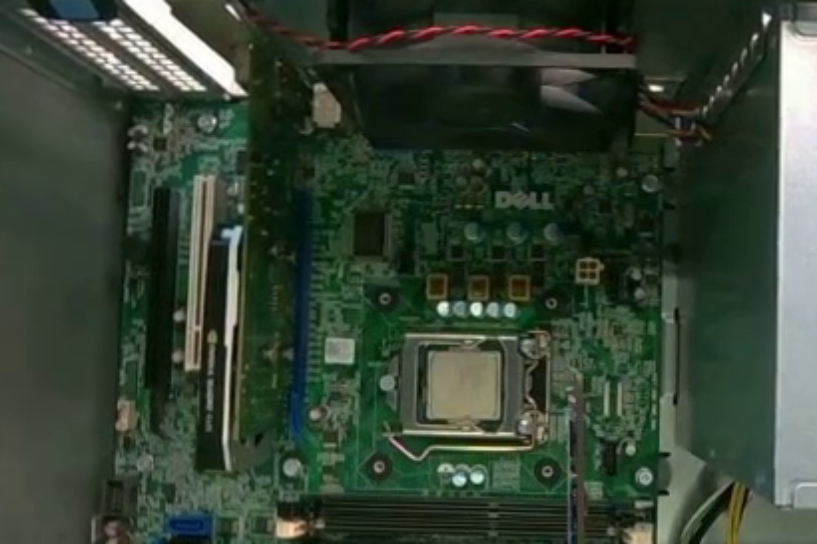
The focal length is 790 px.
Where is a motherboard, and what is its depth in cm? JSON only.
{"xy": [393, 353], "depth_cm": 35.4}
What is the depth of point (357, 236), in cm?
35.7
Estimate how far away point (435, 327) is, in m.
0.35
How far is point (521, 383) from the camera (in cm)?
34.9
